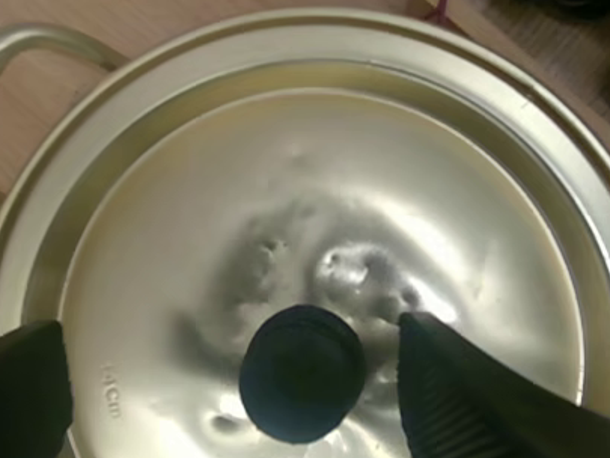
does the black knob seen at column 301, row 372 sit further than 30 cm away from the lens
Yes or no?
No
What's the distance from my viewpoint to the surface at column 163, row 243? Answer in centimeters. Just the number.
14.8
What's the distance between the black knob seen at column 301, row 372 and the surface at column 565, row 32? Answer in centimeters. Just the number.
16.1
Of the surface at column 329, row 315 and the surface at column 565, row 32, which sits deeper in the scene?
surface at column 565, row 32
